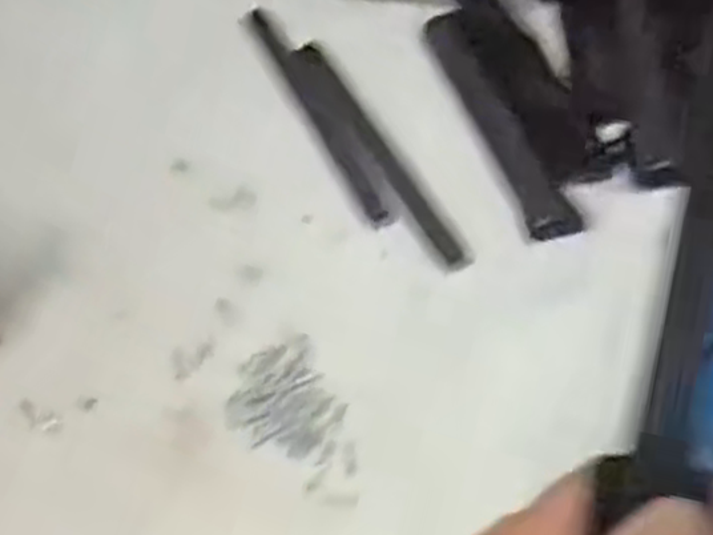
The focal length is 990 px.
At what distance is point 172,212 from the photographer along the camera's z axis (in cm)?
44.0

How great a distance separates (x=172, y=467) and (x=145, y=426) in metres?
0.02

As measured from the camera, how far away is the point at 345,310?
40.5 cm

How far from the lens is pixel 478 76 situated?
19.74 inches

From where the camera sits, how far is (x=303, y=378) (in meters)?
0.39

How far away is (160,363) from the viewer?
0.39 m

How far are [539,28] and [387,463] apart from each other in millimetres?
255

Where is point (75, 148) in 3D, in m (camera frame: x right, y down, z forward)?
(-0.126, -0.054, 0.453)

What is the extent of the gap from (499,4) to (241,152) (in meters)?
0.17

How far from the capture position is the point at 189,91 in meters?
0.48

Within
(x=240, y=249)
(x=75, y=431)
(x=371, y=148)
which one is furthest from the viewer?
(x=371, y=148)

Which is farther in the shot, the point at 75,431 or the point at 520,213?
the point at 520,213

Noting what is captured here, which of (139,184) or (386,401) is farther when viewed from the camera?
(139,184)

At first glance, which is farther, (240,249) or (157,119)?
(157,119)

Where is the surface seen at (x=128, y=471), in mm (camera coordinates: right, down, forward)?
(-81, 73, 357)

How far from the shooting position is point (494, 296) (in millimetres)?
415

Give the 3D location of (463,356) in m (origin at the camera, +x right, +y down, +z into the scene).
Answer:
(0.043, 0.035, 0.395)

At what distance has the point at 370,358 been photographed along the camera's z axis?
39.1 centimetres

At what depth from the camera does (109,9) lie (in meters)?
0.51

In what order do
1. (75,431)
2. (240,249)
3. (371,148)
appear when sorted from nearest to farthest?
(75,431) < (240,249) < (371,148)

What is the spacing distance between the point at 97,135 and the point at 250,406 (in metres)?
0.16

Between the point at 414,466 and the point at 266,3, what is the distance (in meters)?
0.28

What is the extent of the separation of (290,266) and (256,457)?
8.9 cm
